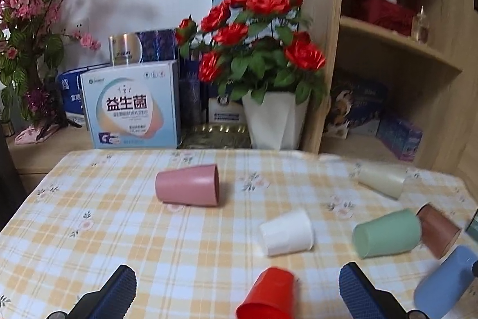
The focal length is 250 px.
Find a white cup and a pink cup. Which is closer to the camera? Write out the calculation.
White cup: at (286, 234), depth ≈ 33.0 cm
Pink cup: at (193, 186), depth ≈ 40.4 cm
Depths: 33.0 < 40.4
Closer to the camera: white cup
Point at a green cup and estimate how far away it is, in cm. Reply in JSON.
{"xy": [395, 232], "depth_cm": 32.5}
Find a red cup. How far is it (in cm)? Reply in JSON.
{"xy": [266, 313], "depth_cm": 27.1}
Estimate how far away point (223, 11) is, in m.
0.403
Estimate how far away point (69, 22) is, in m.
0.651
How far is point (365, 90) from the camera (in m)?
0.741
